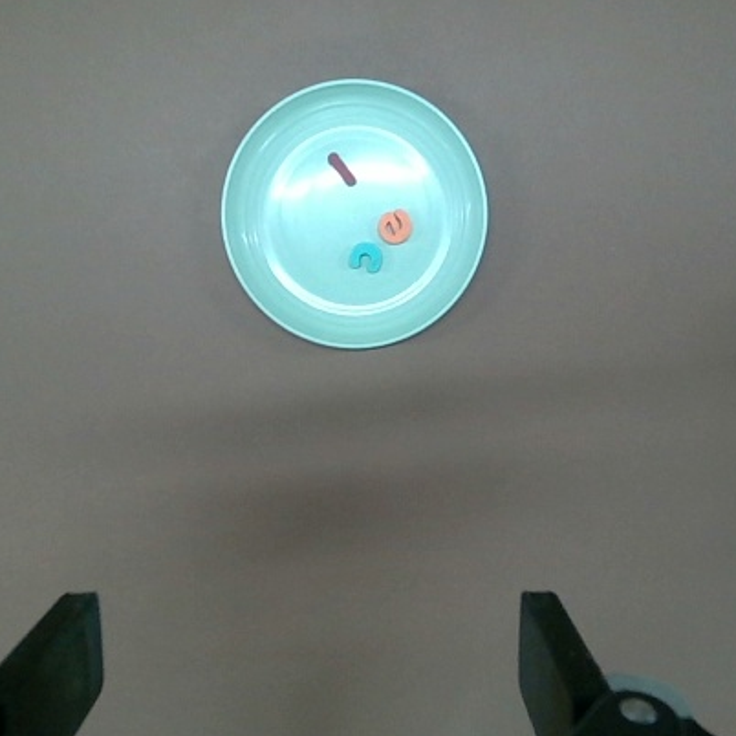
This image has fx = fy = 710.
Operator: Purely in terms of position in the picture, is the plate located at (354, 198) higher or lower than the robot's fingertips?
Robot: In the picture, the plate located at (354, 198) appears higher than the robot's fingertips.
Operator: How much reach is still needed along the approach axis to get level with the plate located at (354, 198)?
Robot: Counting only the direction the gripper points, the plate located at (354, 198) is ahead of the jaw tips by 15.4 inches.
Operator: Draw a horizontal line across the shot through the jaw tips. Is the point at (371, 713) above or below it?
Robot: In the shot, the point at (371, 713) is below the jaw tips.
